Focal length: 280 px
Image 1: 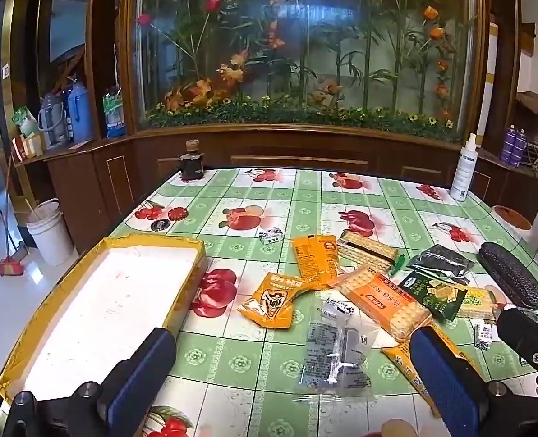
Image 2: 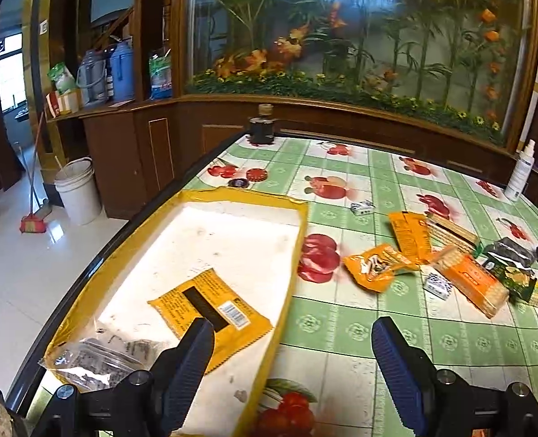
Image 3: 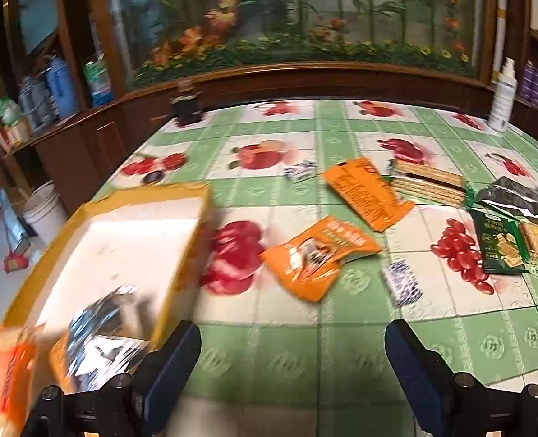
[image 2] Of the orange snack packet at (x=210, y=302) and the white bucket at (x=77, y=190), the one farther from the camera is the white bucket.
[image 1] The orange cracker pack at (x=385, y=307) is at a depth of 28.0 cm.
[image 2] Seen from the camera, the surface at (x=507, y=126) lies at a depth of 102.0 cm.
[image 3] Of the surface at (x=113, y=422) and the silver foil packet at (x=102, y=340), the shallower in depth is the surface at (x=113, y=422).
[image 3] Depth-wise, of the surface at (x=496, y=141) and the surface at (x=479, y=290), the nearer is the surface at (x=479, y=290).
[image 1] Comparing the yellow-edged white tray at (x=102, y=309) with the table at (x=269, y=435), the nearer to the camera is the table.
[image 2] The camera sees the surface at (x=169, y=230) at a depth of 35.5 cm.
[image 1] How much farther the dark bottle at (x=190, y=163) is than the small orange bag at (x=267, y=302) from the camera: 34.5 cm.
